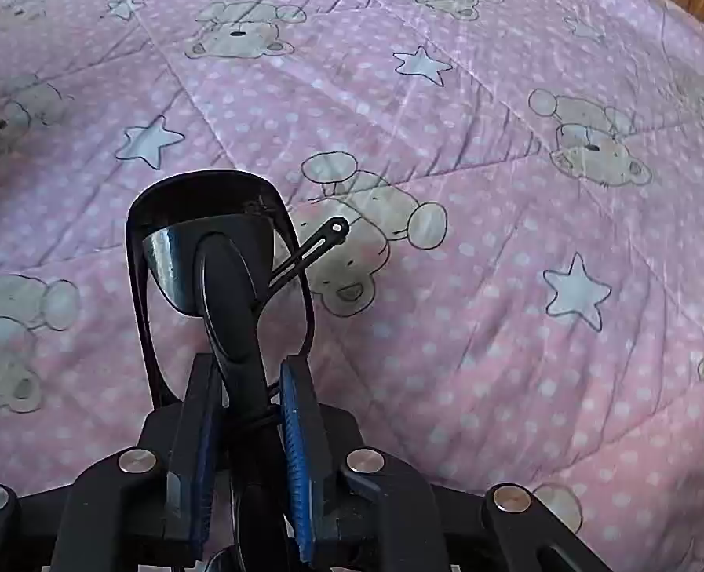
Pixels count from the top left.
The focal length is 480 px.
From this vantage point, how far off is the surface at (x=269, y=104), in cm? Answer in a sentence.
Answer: The surface at (x=269, y=104) has a depth from the camera of 19.3 cm.
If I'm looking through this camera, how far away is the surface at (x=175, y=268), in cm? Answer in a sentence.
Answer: The surface at (x=175, y=268) is at a depth of 12.2 cm.
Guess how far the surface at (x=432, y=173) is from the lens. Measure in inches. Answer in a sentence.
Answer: Along the camera's viewing axis, the surface at (x=432, y=173) is 7.1 in out.
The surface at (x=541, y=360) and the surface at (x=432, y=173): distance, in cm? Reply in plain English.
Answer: Straight-line distance, the surface at (x=541, y=360) to the surface at (x=432, y=173): 8.0 cm.
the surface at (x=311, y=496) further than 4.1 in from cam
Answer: No
